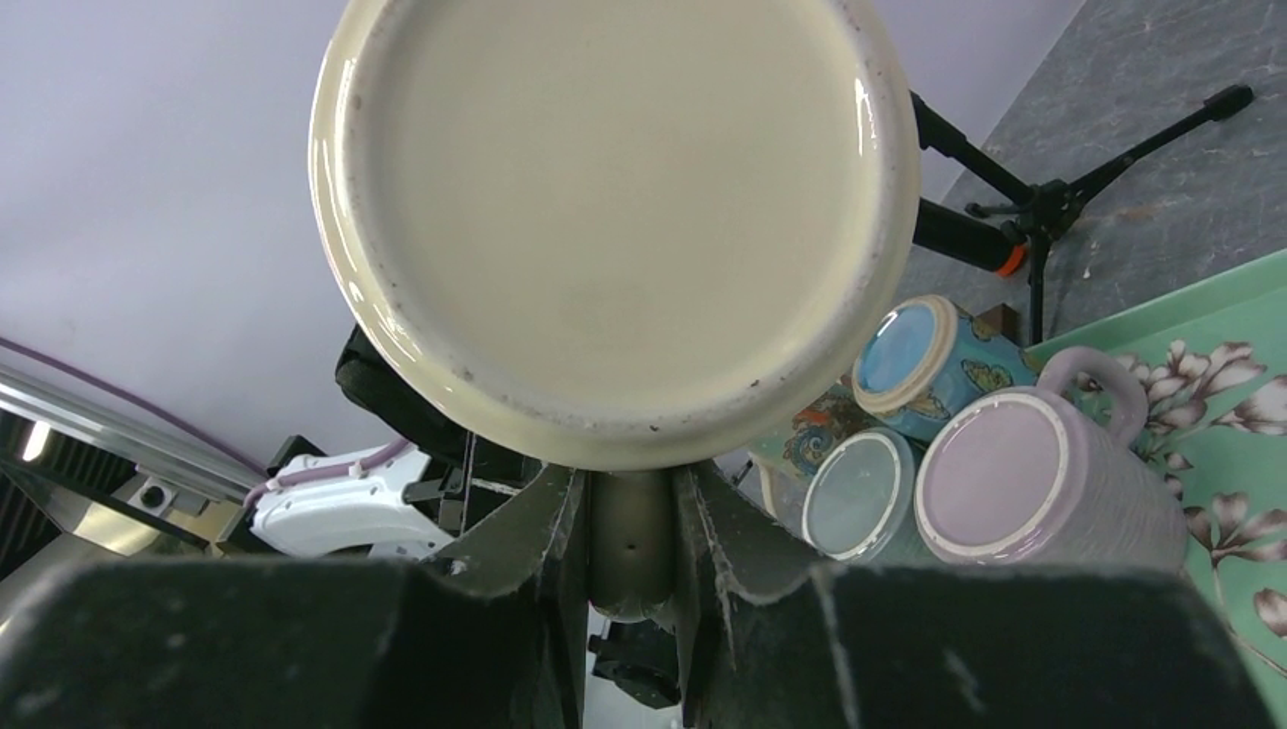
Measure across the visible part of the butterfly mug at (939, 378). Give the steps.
Actual span ~ 8.0 cm
Edge pixels: (904, 433), (979, 319)
Span in pixels = sqrt((979 - 904)**2 + (433 - 319)**2) = 136 px
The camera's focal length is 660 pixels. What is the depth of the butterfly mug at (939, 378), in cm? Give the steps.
Depth = focal length * actual span / span in pixels = 660 * 8.0 / 136 = 38.8 cm
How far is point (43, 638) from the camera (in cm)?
3.2
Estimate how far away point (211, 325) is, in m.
0.72
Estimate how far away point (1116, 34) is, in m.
0.55
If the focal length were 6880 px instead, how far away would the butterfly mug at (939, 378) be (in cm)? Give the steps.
Depth = focal length * actual span / span in pixels = 6880 * 8.0 / 136 = 404.7 cm
